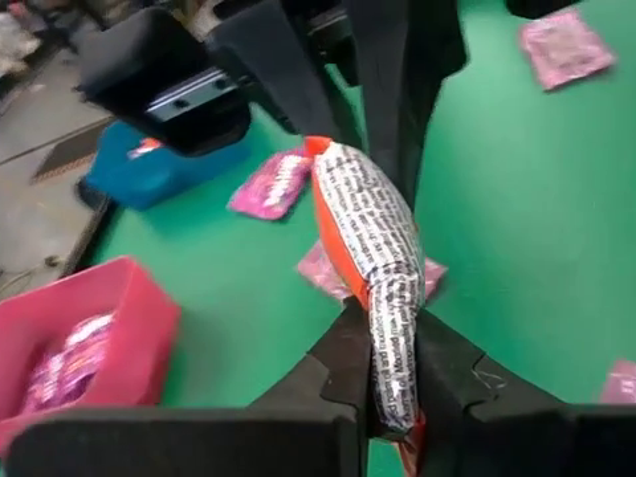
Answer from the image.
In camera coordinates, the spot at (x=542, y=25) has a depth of 394 millimetres.
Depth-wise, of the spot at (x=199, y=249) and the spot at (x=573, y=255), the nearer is the spot at (x=573, y=255).
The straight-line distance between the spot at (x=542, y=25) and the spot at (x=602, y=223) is 238 millimetres.
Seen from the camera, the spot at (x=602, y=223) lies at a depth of 259 millimetres.
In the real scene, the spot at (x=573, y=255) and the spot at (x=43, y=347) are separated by 483 millimetres, point to point.
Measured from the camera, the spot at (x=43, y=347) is 443 millimetres away.
